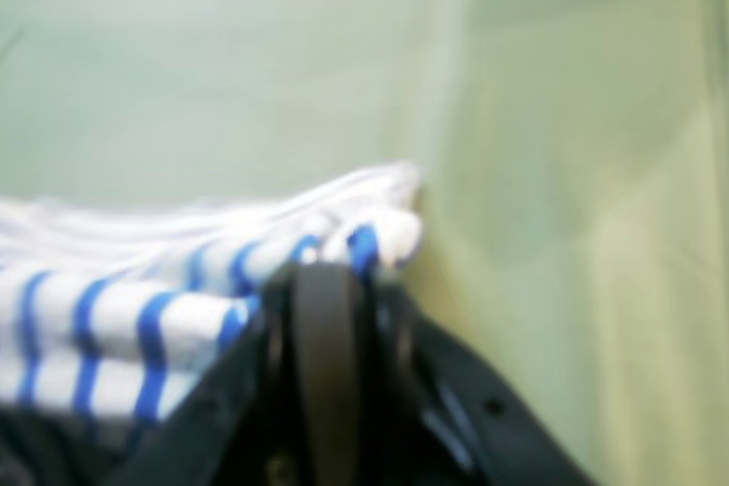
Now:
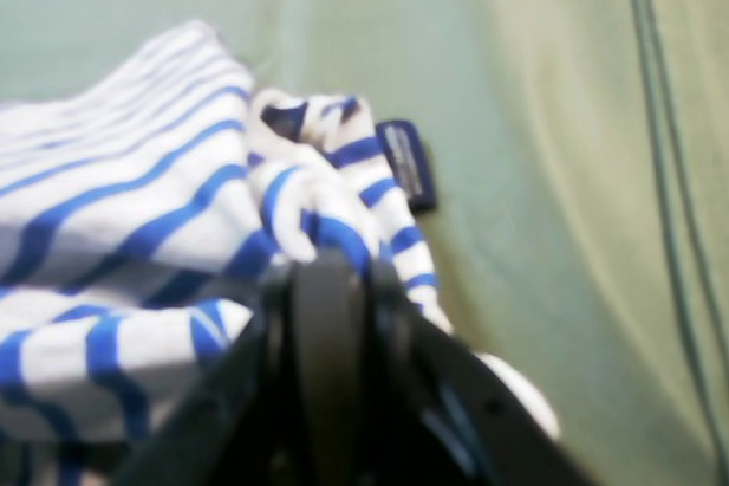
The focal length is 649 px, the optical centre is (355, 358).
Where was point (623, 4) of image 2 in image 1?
out of view
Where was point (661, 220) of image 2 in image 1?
out of view
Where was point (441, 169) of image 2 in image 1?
out of view
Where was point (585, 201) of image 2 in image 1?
out of view
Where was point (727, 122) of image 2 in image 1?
out of view
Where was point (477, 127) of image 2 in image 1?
out of view
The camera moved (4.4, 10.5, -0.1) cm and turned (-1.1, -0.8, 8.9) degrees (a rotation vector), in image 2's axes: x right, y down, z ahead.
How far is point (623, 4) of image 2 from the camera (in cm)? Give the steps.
Match in image 1: out of view, so can't triangulate
Depth by eye ≈ 22.7 cm
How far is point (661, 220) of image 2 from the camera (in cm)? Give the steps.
Match in image 1: out of view, so can't triangulate
Depth by eye ≈ 18.1 cm
